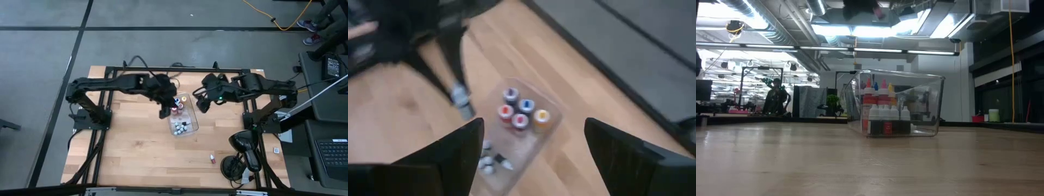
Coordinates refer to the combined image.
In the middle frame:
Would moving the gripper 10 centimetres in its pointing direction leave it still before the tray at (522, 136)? yes
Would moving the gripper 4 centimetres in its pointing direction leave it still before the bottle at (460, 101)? yes
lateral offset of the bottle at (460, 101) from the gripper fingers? left 81 millimetres
